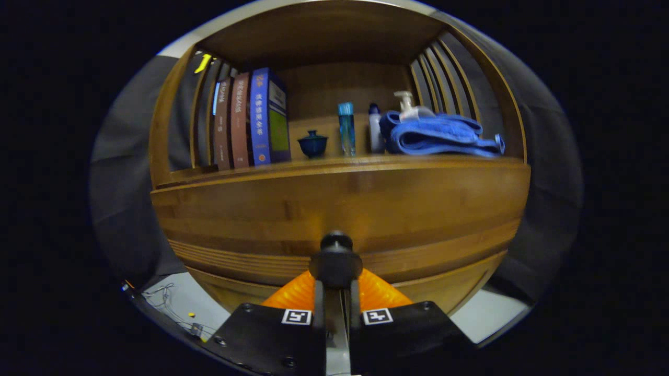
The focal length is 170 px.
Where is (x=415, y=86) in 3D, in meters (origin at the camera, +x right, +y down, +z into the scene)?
(0.241, -0.390, 0.393)

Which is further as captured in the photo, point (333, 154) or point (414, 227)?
point (333, 154)

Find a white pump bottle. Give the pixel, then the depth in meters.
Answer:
(406, 104), 0.350 meters

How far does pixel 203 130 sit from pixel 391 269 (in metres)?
0.426

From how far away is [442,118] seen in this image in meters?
0.193

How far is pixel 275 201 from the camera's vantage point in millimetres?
139

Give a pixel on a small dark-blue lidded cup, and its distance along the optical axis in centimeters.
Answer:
(312,143), 36.4 centimeters

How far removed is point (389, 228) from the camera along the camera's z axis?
143 mm

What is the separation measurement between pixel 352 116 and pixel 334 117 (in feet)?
0.362

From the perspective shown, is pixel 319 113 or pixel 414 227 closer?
pixel 414 227

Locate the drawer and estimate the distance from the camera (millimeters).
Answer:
(418, 208), 138 millimeters

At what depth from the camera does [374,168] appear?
0.427 feet

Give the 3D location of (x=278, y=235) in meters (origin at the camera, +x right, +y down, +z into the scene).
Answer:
(-0.057, 0.044, 0.150)

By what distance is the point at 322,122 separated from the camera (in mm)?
452

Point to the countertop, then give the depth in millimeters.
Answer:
(335, 163), 137 millimeters

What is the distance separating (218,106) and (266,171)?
1.043 feet

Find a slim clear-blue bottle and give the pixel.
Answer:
[345, 130]

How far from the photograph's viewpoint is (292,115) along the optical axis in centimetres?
44.3

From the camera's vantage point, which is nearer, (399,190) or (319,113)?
(399,190)

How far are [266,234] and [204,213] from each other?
0.247 ft

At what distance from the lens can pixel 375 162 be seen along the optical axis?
5.29 inches

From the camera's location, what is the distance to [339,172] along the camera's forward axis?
0.426 ft

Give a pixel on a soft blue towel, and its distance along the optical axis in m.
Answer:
(441, 137), 0.176 m
